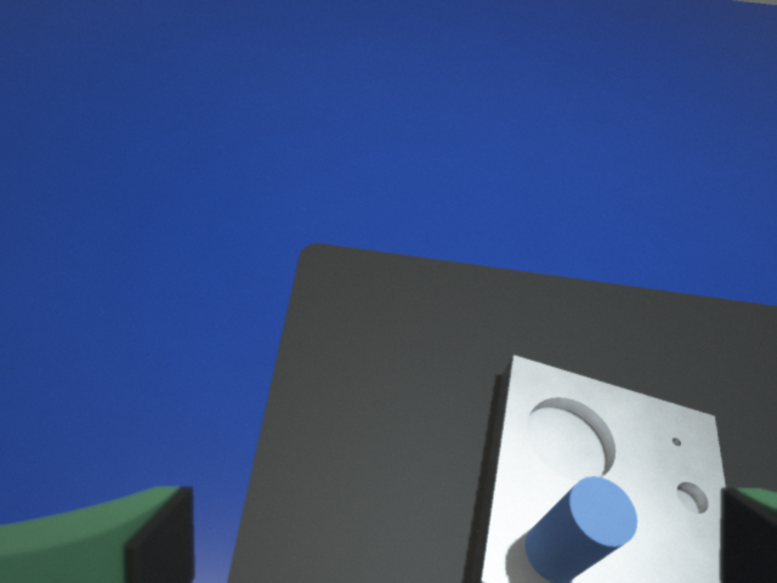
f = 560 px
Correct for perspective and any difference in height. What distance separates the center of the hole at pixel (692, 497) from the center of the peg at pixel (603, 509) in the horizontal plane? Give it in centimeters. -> 8.9 centimeters
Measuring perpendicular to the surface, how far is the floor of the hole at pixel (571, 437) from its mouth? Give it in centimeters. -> 1.2 centimeters
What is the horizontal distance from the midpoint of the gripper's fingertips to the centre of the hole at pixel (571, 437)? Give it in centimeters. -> 15.7 centimeters
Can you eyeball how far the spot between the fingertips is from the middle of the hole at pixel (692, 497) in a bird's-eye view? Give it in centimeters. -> 19.1 centimeters
